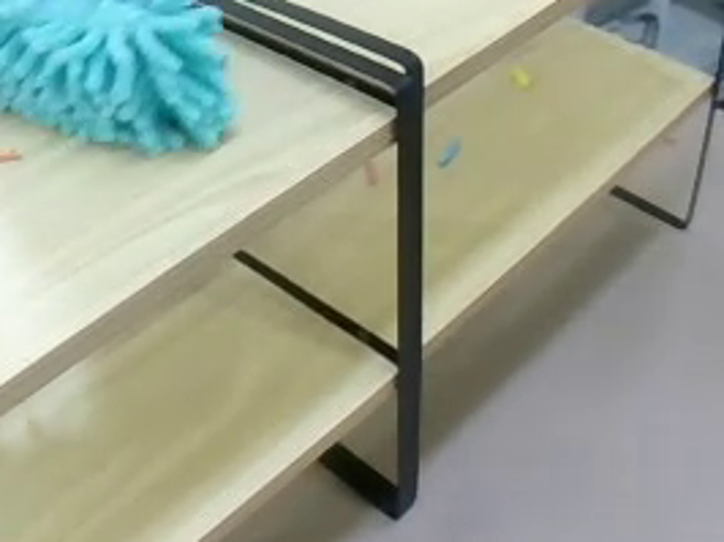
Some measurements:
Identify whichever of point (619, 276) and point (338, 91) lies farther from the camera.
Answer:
point (619, 276)
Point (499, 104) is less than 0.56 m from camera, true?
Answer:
nope
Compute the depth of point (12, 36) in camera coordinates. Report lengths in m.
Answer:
0.437
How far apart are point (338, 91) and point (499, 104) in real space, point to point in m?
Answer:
0.326
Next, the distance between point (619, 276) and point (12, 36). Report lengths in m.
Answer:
0.585
